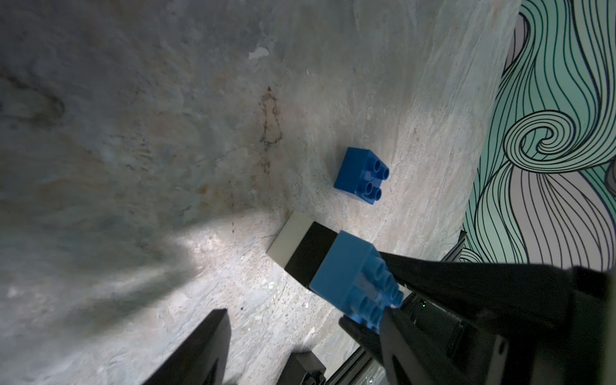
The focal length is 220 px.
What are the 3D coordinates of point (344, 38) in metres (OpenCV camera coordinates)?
(0.026, -0.094, 0.137)

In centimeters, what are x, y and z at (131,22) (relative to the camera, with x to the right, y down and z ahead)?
(-5.9, -5.6, 7.3)

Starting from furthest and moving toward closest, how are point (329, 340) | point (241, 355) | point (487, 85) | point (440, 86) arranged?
point (487, 85), point (440, 86), point (329, 340), point (241, 355)

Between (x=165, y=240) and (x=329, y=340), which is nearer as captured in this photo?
(x=165, y=240)

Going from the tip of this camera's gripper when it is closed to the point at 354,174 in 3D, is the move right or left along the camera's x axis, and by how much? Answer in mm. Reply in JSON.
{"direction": "right", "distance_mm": 36}

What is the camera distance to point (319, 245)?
4.82 inches

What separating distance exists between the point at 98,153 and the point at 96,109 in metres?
0.014

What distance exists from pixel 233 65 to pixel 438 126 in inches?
10.42

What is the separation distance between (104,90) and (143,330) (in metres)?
0.096

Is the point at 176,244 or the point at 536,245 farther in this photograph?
the point at 536,245

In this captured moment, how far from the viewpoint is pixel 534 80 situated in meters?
0.436

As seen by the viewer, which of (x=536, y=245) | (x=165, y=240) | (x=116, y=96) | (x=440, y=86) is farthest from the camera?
(x=536, y=245)

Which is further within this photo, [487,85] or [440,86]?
[487,85]

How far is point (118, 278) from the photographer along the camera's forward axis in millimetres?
88

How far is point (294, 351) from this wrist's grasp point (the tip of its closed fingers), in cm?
11.4

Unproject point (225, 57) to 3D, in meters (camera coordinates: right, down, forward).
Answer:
(-0.035, -0.057, 0.095)

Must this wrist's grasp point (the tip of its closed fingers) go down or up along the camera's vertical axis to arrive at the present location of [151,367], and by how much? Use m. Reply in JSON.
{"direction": "down", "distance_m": 0.028}

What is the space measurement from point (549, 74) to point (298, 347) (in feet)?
2.104

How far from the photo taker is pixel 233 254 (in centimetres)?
12.1

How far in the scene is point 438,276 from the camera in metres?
0.116

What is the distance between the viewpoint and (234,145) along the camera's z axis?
10.7 cm

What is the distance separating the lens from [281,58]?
112mm

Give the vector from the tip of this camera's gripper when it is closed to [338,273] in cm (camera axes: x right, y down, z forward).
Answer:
(1.7, -1.4, 1.3)

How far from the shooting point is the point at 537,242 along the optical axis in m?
0.480

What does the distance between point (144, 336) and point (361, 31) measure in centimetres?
20.4

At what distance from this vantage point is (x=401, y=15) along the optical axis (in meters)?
0.168

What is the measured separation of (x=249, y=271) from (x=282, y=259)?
21 mm
